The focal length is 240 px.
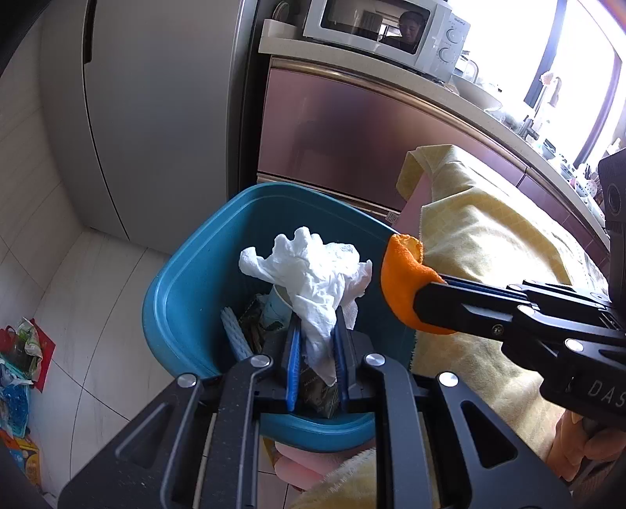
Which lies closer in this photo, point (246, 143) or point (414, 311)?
point (414, 311)

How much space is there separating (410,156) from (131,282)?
3.363 ft

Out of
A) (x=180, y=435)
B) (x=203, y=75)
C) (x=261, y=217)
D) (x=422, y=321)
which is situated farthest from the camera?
(x=203, y=75)

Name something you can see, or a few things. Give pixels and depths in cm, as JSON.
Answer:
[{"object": "crumpled white tissue", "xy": [313, 274], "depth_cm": 11.8}, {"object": "blue bin", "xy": [183, 297], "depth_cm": 17.5}]

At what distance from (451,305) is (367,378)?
0.05 metres

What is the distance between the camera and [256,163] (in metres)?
0.63

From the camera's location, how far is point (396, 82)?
1.279 ft

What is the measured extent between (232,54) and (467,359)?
536 mm

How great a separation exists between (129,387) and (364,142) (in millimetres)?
1029

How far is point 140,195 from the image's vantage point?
618 mm

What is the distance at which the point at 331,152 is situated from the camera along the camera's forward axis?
0.56 meters

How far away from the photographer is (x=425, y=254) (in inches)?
7.44

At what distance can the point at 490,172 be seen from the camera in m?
0.31

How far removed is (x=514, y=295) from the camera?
0.08 metres

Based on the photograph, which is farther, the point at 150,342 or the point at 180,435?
the point at 150,342

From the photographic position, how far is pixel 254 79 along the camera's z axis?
0.44 meters

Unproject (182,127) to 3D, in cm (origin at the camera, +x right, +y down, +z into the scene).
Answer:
(-30.7, -29.0, 43.9)

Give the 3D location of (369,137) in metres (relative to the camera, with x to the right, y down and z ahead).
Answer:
(0.125, -0.269, 0.507)
